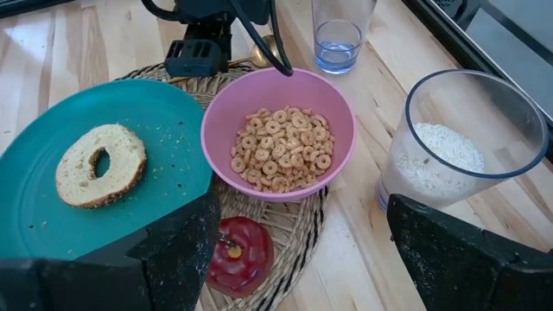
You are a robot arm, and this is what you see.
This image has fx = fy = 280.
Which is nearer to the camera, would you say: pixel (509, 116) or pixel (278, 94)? pixel (509, 116)
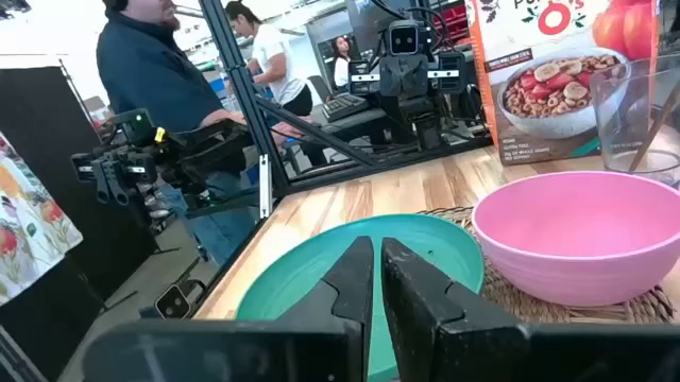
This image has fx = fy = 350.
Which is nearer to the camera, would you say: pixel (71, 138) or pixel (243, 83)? pixel (243, 83)
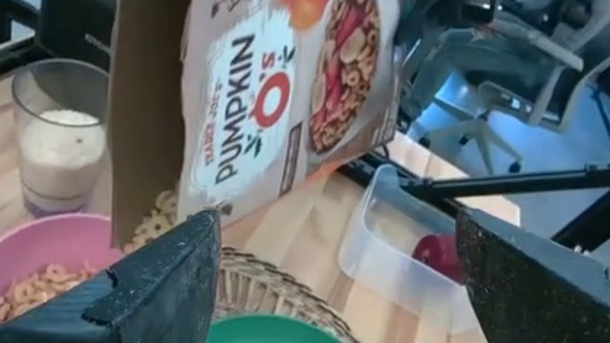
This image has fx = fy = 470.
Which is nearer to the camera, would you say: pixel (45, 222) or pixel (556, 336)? pixel (556, 336)
